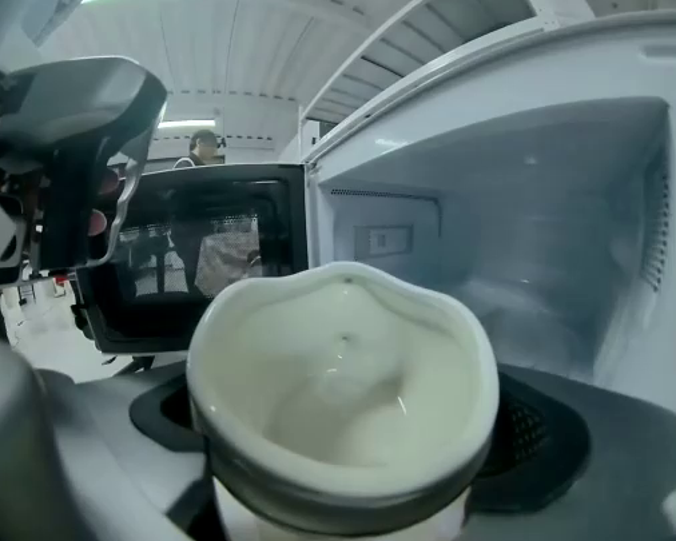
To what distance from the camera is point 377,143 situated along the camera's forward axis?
0.417ft

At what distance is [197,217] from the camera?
0.213m

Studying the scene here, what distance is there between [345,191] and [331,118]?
197.9cm

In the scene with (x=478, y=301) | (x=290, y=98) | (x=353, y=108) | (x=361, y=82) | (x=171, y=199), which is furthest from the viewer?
(x=290, y=98)

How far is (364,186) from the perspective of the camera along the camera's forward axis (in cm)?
24.7

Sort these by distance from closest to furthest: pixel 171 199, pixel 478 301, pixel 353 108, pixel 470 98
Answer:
pixel 470 98, pixel 171 199, pixel 478 301, pixel 353 108

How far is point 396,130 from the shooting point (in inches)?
4.28

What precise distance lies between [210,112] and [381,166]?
4.073 meters

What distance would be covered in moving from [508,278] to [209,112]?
165.84 inches

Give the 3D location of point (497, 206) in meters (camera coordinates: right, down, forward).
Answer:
(0.252, -0.100, 0.257)

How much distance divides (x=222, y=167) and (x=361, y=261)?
23.4 centimetres

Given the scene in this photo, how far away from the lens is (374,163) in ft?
0.486

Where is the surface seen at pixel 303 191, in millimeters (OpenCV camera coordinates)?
(-43, -99, 241)

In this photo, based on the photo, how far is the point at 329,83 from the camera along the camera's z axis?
3.686 ft

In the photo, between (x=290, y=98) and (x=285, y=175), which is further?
(x=290, y=98)

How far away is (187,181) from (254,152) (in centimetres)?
532.2

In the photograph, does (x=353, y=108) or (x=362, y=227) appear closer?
(x=362, y=227)

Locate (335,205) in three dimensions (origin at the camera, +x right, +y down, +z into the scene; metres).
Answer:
(-0.003, -0.085, 0.253)

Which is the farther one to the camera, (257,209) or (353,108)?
(353,108)

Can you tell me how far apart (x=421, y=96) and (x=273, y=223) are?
0.207 metres

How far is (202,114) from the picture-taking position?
246.6cm

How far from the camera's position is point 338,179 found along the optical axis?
0.209 metres

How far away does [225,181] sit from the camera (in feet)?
0.686
